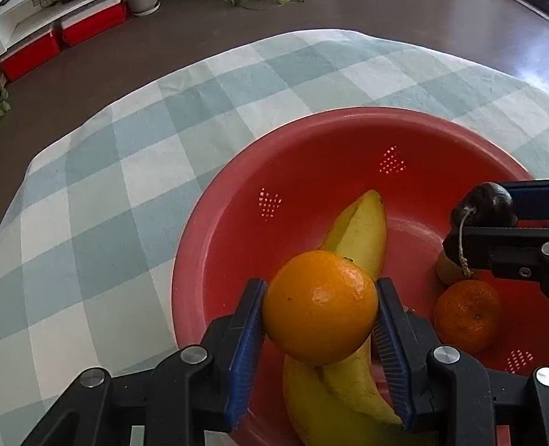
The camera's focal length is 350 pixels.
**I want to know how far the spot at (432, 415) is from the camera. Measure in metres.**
~0.064 m

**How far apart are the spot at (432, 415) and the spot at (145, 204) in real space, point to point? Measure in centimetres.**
~23.5 cm

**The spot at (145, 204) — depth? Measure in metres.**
~0.250 m

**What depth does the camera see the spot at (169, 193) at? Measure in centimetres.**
~25.3 cm

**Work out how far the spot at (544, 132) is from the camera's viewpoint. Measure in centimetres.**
~24.5 cm

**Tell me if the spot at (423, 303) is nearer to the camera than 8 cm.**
no

